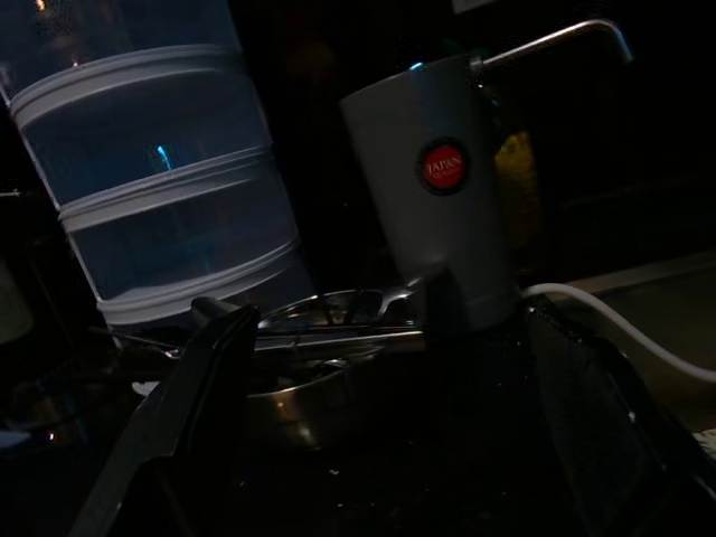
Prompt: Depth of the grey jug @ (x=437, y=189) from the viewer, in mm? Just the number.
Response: 356

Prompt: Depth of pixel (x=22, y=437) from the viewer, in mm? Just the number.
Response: 436

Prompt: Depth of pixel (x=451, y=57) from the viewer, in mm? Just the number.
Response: 343

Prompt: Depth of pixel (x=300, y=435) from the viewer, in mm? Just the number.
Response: 276

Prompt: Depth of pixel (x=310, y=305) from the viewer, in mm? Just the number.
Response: 387

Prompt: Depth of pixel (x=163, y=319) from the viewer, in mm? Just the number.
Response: 405

